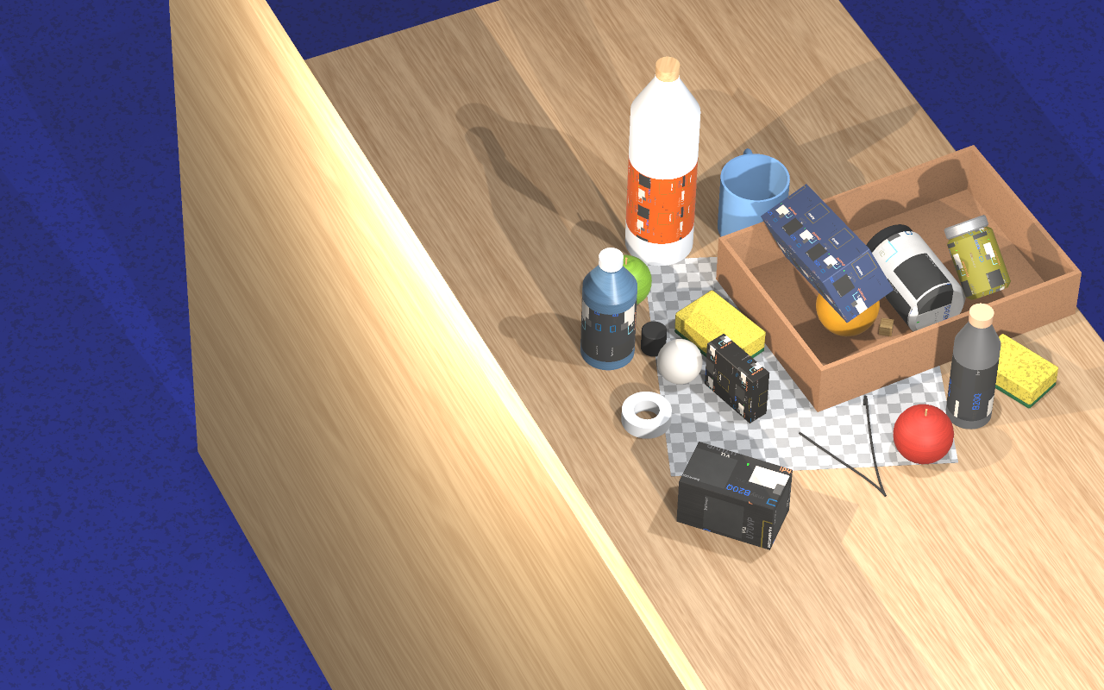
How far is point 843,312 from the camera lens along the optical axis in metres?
5.293

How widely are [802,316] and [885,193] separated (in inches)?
8.42

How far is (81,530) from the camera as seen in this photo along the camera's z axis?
20.058 feet

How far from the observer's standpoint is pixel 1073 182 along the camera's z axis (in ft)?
21.787

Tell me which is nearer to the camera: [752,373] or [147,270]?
[752,373]

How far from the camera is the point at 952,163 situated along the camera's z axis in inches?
218.39

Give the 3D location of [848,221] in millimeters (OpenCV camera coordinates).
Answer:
(383, -160, 5523)

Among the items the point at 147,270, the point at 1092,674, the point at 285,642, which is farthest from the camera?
the point at 147,270

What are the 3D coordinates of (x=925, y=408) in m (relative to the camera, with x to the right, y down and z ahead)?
(0.459, 0.078, 5.241)

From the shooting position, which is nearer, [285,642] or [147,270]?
[285,642]

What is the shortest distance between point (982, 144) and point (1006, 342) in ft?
4.486

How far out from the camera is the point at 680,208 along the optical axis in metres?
5.431

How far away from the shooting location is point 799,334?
5.413 m

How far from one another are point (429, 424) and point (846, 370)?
55.8 cm

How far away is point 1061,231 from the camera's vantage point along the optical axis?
21.541 feet

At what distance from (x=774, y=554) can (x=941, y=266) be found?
47.5 centimetres

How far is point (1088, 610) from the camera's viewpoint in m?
5.112
